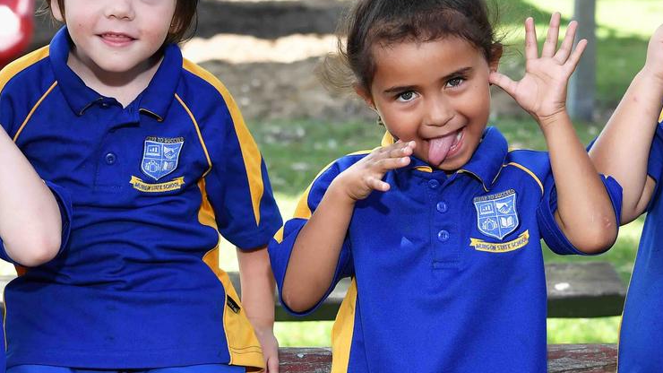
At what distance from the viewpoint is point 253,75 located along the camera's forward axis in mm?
9871

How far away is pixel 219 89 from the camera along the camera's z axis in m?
2.79

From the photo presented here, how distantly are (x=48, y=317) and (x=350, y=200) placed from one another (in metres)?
0.72

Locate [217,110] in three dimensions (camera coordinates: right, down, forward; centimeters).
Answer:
(-25, -17, 276)

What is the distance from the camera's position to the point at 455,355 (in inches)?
95.4

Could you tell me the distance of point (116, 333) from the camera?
2616mm

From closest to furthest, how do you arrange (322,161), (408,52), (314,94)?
1. (408,52)
2. (322,161)
3. (314,94)

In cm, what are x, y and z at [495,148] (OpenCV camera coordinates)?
(33, -8, 251)

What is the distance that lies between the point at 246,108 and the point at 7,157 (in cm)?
634

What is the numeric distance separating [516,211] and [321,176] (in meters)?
0.41

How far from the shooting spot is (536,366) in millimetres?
2449

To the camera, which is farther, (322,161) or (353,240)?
(322,161)

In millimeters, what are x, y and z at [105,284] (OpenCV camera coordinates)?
(-482, 210, 2654)

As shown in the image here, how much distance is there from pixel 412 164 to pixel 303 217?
0.27 m

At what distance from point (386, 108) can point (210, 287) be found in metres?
0.59

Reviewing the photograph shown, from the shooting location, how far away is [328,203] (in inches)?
96.6

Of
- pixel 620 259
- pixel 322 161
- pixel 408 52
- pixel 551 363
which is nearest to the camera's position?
pixel 408 52

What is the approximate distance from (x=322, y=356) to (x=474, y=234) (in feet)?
2.13

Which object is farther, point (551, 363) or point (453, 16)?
point (551, 363)

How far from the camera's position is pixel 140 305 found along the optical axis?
264 cm

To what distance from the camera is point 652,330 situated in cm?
248

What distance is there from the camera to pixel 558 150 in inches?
93.9

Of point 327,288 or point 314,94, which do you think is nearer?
point 327,288
